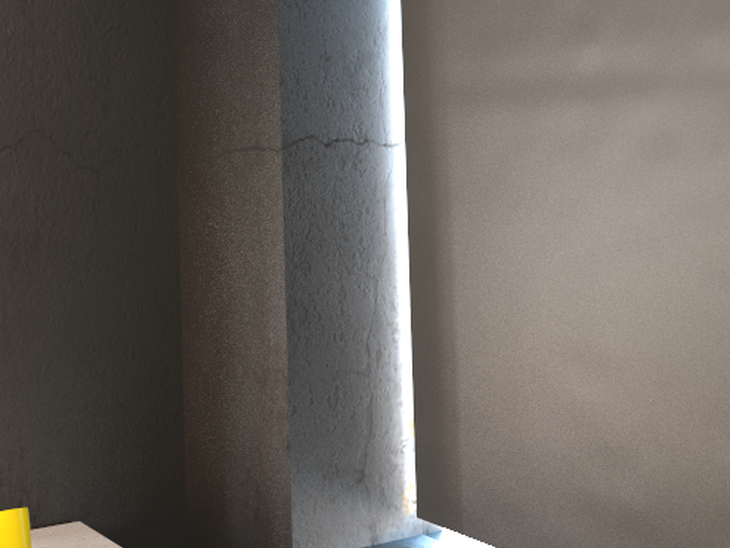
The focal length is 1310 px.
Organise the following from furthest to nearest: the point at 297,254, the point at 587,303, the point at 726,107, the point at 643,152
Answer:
the point at 297,254
the point at 587,303
the point at 643,152
the point at 726,107

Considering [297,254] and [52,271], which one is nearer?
[297,254]

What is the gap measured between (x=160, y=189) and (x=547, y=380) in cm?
149

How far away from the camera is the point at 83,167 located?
13.8 feet

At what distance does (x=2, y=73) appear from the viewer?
4.03 m

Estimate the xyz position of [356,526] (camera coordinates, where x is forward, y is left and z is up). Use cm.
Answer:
(410, 3, -75)

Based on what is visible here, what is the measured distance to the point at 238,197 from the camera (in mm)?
4079

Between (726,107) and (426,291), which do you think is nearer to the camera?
(726,107)

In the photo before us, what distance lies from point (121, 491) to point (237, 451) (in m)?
0.46

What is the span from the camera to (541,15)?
3520mm

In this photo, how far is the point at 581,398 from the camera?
11.6 ft

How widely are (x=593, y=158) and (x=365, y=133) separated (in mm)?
845

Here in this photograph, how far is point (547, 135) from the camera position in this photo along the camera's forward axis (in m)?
3.55

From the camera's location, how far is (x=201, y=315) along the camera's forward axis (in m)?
4.34

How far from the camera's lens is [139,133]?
170 inches

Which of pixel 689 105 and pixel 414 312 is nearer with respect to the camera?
pixel 689 105

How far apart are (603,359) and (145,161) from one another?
1.70 m

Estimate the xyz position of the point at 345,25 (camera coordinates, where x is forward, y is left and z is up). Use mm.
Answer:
(3948, 57, 755)

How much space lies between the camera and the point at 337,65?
12.9 ft

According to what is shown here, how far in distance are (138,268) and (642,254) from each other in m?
1.77

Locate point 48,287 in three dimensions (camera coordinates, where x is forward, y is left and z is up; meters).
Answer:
(4.18, 1.02, -0.05)

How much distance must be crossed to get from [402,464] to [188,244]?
100 centimetres

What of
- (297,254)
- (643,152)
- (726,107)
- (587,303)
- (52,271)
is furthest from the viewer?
(52,271)
